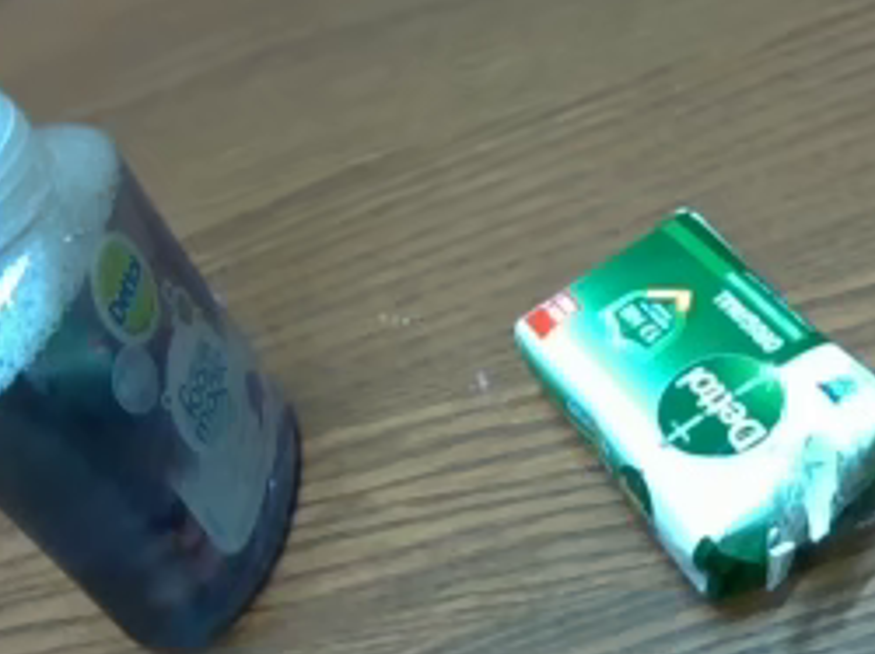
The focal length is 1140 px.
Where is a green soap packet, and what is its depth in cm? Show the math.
Pixel: (747, 424)
Endpoints: (617, 478), (817, 330)
Size in pixels = √((817 - 617)² + (478 - 330)²) = 249 px
Physical size ≈ 5.4 cm
Distance from the camera = focal length · physical size / size in pixels = 1140 · 5.4 / 249 = 24.7 cm
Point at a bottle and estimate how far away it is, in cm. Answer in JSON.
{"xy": [47, 344], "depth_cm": 21.6}
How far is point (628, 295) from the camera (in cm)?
27.2
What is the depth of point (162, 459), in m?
0.246
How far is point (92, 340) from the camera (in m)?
0.225
